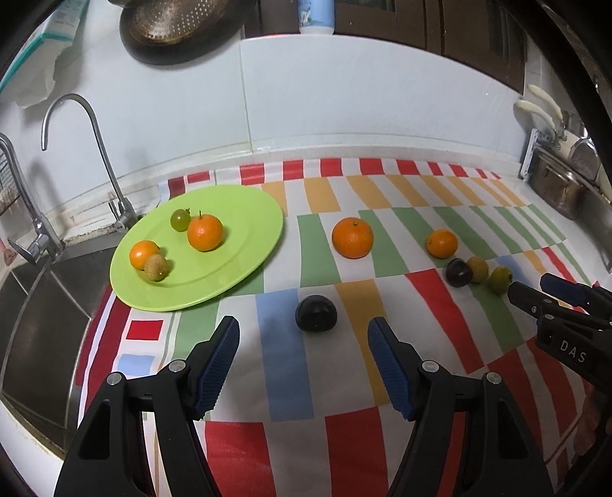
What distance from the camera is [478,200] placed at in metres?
0.318

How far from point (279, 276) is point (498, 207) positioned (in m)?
0.396

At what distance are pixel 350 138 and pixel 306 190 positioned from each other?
143 millimetres

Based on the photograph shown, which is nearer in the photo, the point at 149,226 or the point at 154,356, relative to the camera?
the point at 154,356

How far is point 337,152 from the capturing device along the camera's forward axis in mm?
376

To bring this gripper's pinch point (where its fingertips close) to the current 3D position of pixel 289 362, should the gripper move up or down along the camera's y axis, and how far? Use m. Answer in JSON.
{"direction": "down", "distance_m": 0.038}

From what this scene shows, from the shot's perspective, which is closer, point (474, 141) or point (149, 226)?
point (149, 226)

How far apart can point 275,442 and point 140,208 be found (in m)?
0.427

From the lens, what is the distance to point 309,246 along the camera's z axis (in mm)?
245

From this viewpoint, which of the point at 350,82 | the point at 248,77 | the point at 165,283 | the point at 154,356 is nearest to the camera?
the point at 154,356

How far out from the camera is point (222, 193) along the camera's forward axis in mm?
312

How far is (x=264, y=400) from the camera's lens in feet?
0.442

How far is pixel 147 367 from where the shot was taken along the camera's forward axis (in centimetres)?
14.7

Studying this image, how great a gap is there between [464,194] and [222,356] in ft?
1.412

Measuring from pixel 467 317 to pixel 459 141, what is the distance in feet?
1.407

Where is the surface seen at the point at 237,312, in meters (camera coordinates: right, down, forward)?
(-0.055, 0.044, 0.188)

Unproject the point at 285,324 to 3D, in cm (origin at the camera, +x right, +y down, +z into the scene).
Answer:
(-1.4, 5.0, 17.9)

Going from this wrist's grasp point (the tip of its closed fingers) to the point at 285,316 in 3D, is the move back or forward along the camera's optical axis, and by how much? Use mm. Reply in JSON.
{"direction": "forward", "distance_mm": 54}

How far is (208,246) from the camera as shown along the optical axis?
230mm

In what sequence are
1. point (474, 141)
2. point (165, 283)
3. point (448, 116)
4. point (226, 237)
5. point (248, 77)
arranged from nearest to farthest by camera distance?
point (165, 283) → point (226, 237) → point (248, 77) → point (448, 116) → point (474, 141)

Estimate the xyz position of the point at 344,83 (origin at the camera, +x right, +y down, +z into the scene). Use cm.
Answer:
(6.7, -29.0, 30.2)

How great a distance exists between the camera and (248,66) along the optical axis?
264 millimetres

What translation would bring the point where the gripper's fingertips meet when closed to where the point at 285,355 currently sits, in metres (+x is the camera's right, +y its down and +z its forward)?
(-0.013, 0.034, 0.029)

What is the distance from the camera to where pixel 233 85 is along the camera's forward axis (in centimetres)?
28.2

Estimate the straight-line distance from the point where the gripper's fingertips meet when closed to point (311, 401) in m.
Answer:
0.058

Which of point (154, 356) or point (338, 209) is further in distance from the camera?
point (338, 209)

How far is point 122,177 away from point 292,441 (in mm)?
498
